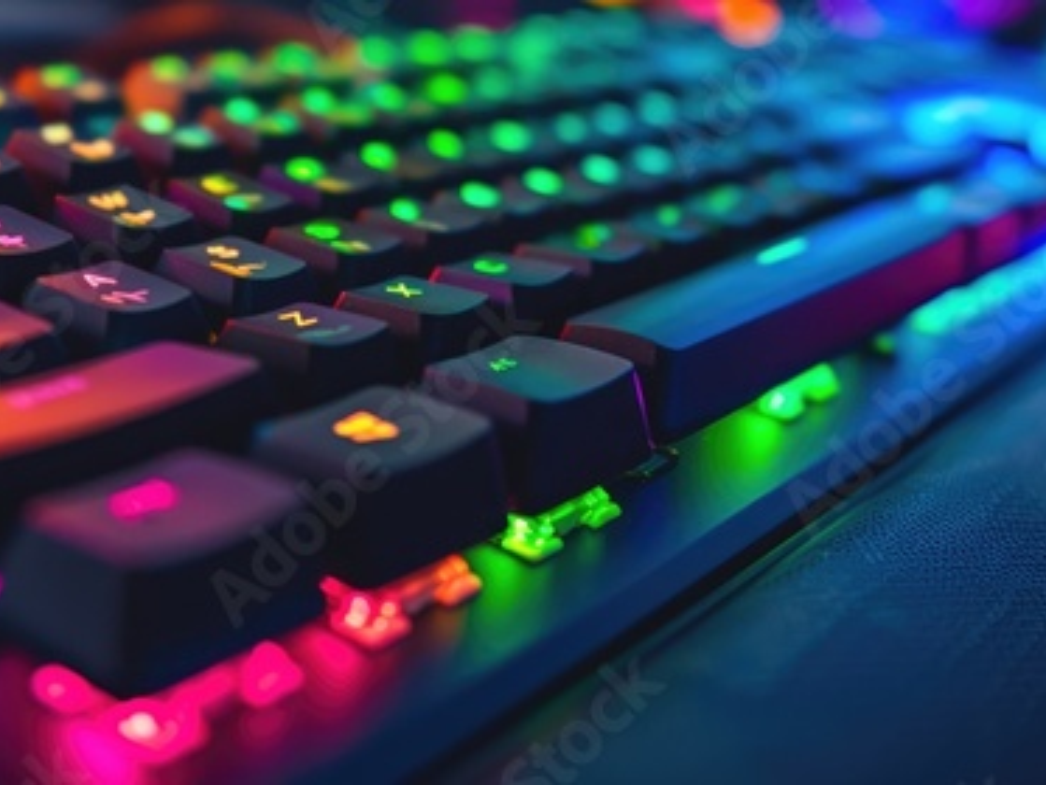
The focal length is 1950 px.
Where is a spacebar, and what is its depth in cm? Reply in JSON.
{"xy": [775, 309], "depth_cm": 28.5}
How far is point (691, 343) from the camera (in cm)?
26.7
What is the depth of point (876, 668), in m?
0.231
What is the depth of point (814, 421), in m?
0.281
